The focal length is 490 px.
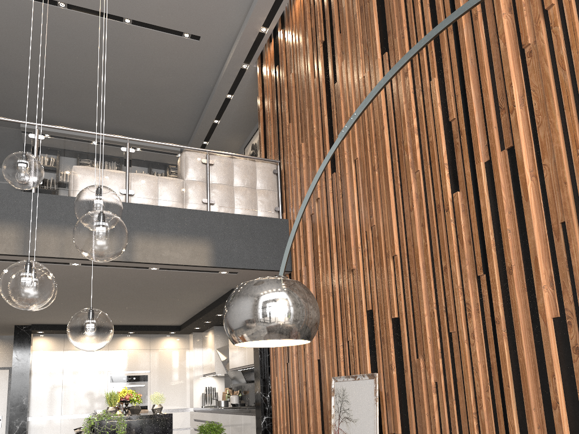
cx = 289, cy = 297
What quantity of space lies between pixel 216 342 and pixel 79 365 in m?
2.48

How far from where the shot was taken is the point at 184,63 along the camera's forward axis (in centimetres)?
695

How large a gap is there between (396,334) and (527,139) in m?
1.59

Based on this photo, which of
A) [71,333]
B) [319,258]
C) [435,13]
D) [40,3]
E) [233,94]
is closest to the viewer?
[71,333]

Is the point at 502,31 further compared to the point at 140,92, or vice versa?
the point at 140,92

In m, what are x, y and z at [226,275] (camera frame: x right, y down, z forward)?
(-0.70, -0.24, 5.49)

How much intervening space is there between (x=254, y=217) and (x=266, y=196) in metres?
0.35

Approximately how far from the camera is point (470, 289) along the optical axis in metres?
2.98

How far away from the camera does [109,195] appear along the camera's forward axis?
252 centimetres

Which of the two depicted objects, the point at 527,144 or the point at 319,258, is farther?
the point at 319,258

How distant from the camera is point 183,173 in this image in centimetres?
524

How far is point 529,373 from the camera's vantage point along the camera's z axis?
257 cm

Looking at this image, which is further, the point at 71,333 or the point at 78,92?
the point at 78,92

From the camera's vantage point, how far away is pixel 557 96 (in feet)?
8.19

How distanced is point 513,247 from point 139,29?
570cm

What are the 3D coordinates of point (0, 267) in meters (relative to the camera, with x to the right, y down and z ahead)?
(-2.78, -0.29, 4.76)

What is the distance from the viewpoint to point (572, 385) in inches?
93.3

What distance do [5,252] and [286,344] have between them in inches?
144

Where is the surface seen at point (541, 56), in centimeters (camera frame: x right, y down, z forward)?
(130, -125, 255)

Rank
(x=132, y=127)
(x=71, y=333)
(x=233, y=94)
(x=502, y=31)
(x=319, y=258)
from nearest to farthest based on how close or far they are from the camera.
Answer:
(x=71, y=333)
(x=502, y=31)
(x=319, y=258)
(x=233, y=94)
(x=132, y=127)

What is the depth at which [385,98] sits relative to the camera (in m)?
3.91

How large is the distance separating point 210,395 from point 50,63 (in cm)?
589

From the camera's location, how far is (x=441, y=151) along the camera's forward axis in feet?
10.6
